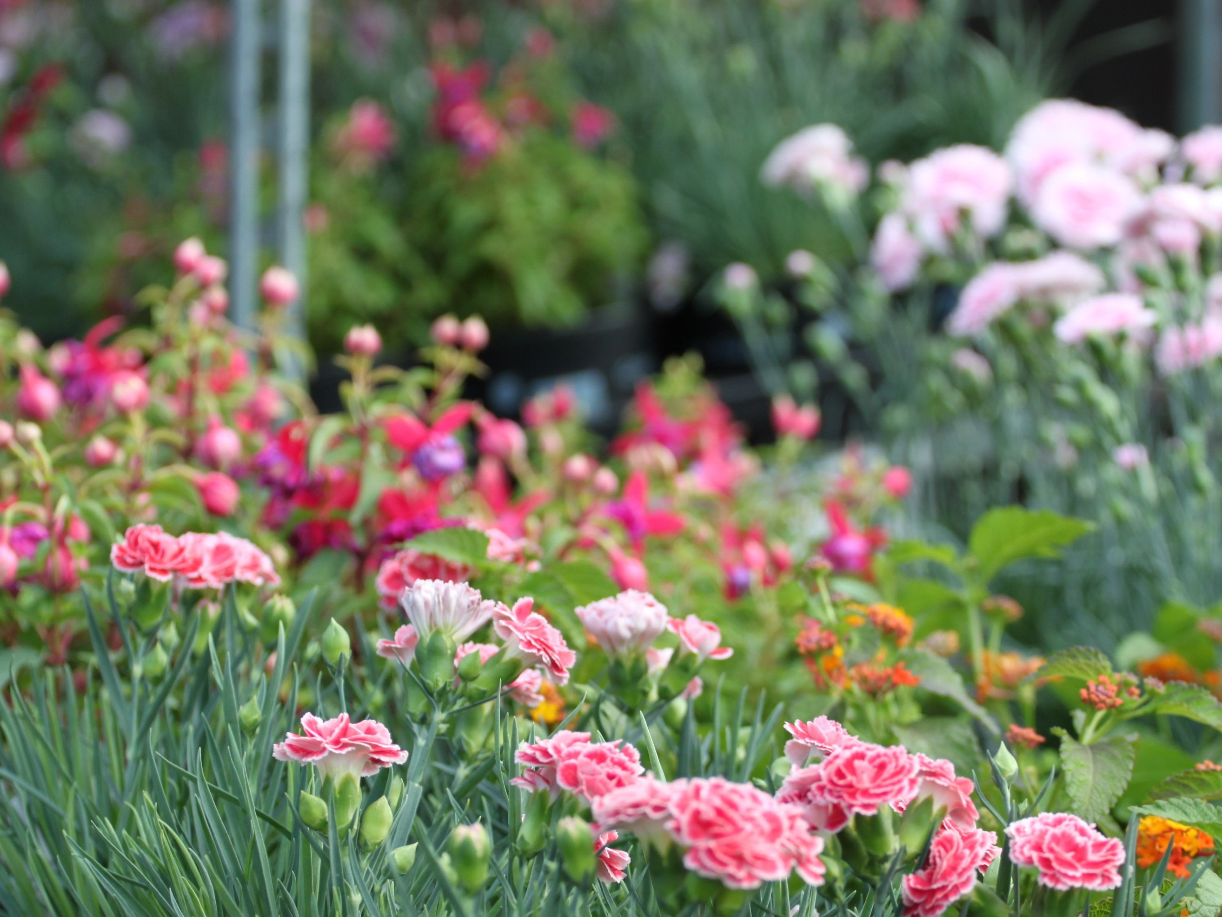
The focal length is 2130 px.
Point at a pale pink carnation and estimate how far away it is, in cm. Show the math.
Location: (340, 746)
Endpoints: (274, 745), (404, 751)
Size in the image = sqrt((404 - 274)**2 + (751 - 745)**2) = 130 px
True size ~ 3.8 cm
Depth = focal length * true size / size in the image = 2130 * 3.8 / 130 = 62.3 cm
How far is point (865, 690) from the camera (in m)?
0.766
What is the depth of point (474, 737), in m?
0.658
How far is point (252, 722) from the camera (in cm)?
67.6
